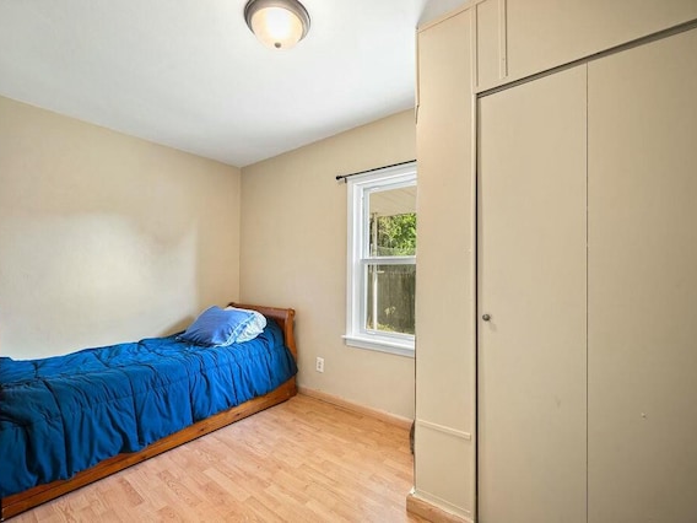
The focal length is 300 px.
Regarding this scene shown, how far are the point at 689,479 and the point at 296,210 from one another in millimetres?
2824

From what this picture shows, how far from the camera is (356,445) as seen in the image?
2.06 meters

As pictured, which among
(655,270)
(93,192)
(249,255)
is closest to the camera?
(655,270)

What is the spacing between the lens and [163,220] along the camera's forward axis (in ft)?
9.38

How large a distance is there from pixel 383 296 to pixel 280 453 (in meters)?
1.36

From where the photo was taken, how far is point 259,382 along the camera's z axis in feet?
8.04

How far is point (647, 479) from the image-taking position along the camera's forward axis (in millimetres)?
1068

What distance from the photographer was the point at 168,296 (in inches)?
114

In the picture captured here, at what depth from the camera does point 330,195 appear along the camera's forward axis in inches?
109

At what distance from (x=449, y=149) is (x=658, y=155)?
70 centimetres

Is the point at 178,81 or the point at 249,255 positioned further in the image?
the point at 249,255

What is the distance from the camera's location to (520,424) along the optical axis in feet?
4.14

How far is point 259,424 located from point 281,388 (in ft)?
1.44

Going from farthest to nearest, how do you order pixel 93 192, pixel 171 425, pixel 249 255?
1. pixel 249 255
2. pixel 93 192
3. pixel 171 425

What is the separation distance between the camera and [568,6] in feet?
3.92

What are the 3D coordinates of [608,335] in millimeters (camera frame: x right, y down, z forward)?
(927, 266, 1131)

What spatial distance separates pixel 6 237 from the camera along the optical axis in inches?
78.9

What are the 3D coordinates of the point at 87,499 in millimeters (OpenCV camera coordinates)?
(-1351, 1226, 1498)

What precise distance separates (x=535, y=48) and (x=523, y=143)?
370 millimetres

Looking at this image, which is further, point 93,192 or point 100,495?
point 93,192

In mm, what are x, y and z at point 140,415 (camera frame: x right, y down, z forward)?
(-1255, 925, 1757)

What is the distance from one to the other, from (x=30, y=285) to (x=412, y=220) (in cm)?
290

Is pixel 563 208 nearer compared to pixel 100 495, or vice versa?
pixel 563 208
